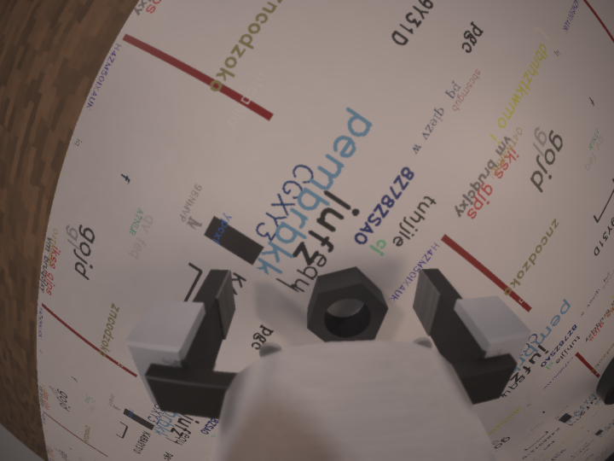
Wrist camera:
Identify whichever of pixel 83,364 and pixel 278,218 lies farther from the camera.
pixel 83,364

Give me the depth of pixel 393,49. (Unit: meters) Number only.
0.110

How distant is pixel 605,322 from the nut at 342,289, in meters? Number only.
0.236

Tell me the distance between the camera and pixel 506,393. (Unit: meters) Number only.
0.171

the depth at pixel 275,172, in meters? Number only.
0.127

Find the real distance, not the image one, between pixel 83,364 and pixel 275,172. (Unit: meters) Number only.
0.199

Figure out the depth difference between pixel 605,322 and the closer nut at 342,289
(Unit: meters) Number only.
0.030

How far back from the lens is pixel 344,272, in meters? Number only.
0.136

